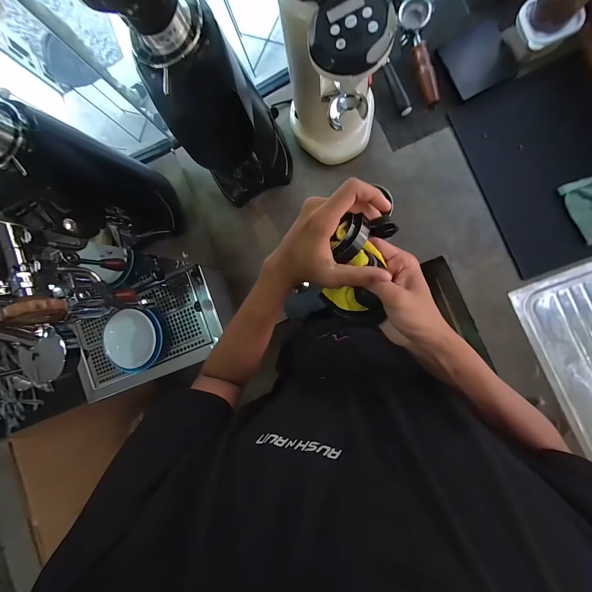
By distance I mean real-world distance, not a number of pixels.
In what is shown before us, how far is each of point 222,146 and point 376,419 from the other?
484mm

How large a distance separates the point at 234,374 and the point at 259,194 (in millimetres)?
499

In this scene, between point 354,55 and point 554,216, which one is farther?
point 554,216

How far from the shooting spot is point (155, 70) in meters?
0.397

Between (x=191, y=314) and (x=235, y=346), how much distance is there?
0.255 metres

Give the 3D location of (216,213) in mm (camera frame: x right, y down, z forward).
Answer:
(-235, -244, 747)

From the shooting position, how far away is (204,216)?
740 mm

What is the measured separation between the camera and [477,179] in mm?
623

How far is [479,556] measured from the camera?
0.140 metres

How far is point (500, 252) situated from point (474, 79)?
0.427m

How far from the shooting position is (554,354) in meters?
0.611

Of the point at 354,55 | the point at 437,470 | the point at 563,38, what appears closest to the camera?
the point at 437,470

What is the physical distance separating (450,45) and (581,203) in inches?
19.36

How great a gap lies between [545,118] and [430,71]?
28.3 centimetres

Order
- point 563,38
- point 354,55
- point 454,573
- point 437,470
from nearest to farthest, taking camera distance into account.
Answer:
point 454,573
point 437,470
point 354,55
point 563,38

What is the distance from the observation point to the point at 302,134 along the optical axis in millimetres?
662

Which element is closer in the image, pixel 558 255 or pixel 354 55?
pixel 354 55

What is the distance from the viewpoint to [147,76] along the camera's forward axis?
395 mm

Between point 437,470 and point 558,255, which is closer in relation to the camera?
point 437,470

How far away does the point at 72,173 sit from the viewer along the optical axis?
0.499 m

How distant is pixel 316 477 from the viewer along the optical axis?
18.4 centimetres

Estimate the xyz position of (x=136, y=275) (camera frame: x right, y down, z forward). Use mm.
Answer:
(-386, -51, 611)

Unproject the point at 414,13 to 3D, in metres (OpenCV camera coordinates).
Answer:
(0.279, -0.668, 0.596)
